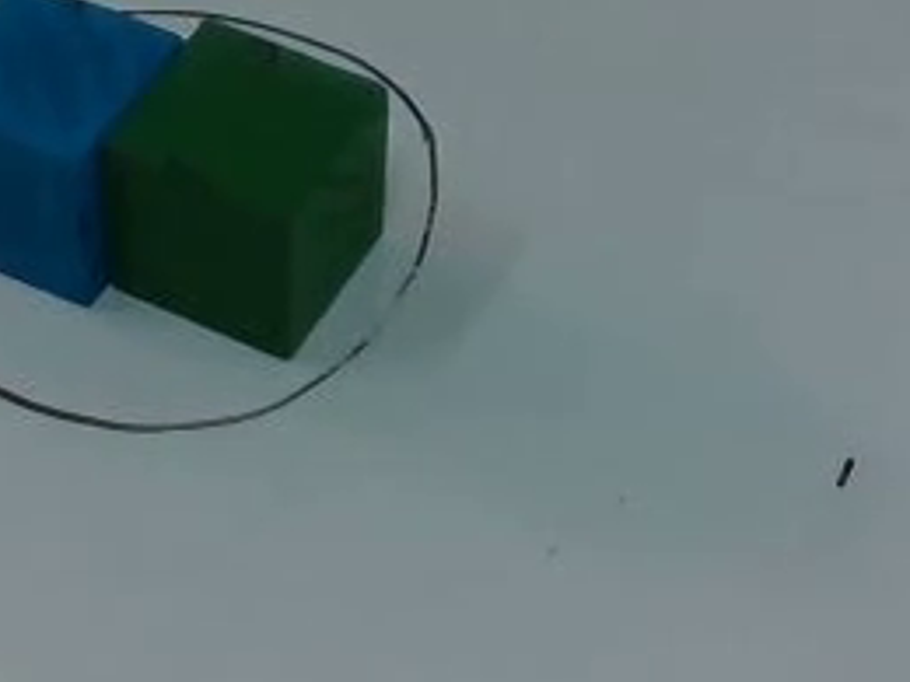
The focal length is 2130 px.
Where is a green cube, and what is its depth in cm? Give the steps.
Pixel: (243, 176)
Edge pixels: (189, 319), (298, 54)
Size in the image = √((298 - 189)² + (319 - 54)²) = 287 px
True size ≈ 6.7 cm
Depth = focal length · true size / size in the image = 2130 · 6.7 / 287 = 49.7 cm
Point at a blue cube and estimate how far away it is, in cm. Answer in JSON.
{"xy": [19, 99], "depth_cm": 48.7}
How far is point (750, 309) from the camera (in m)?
0.512
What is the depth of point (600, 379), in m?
0.498
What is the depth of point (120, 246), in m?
0.500
